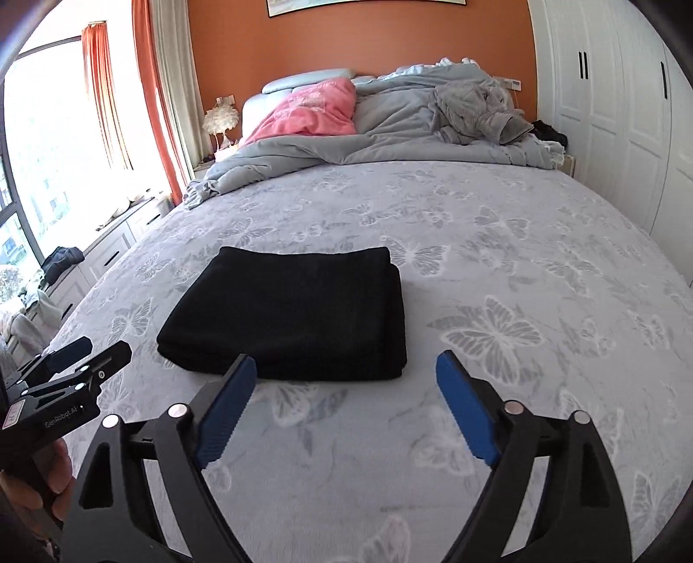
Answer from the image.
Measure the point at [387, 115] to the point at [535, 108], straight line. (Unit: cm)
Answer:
Looks like 145.8 cm.
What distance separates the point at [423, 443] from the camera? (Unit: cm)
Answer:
Looks like 20.9 cm.
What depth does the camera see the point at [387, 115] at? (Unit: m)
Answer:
Close to 1.100 m.
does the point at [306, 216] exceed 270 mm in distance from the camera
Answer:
yep
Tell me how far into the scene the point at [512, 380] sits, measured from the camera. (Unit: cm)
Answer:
Close to 23.9 cm.
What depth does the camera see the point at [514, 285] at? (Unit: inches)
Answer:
That's 14.0 in.
